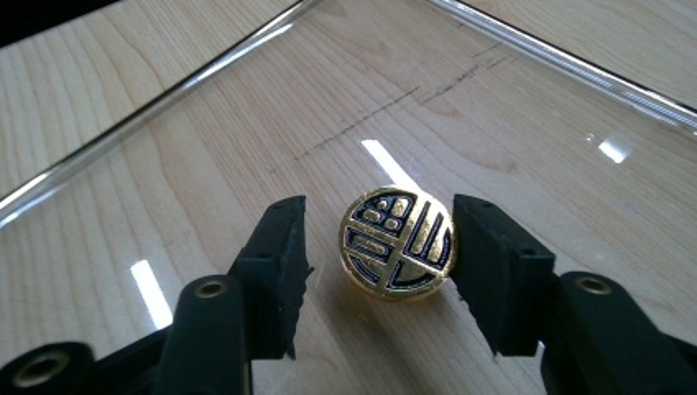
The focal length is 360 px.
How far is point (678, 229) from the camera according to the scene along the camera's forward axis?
124 millimetres

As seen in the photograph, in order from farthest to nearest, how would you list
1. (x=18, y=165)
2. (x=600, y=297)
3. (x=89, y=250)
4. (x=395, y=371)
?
(x=18, y=165) → (x=89, y=250) → (x=395, y=371) → (x=600, y=297)

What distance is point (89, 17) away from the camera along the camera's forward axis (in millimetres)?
197

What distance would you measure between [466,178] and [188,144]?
115mm

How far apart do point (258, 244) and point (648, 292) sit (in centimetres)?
12.5

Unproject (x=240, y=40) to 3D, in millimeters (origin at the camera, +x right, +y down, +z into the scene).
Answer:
(-54, -80, 180)

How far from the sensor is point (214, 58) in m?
0.175

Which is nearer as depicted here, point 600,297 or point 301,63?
point 600,297

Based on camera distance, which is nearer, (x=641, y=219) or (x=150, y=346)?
(x=150, y=346)

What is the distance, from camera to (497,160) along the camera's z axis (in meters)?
0.141

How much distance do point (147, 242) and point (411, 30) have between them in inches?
6.02

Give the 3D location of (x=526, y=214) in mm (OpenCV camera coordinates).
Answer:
(66, 6, 130)

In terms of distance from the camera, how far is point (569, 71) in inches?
6.30

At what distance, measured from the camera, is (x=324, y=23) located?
0.600ft

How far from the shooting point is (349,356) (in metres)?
0.111

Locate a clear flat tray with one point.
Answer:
[567,69]

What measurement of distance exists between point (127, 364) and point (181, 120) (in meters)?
0.119

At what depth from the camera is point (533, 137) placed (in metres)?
0.145
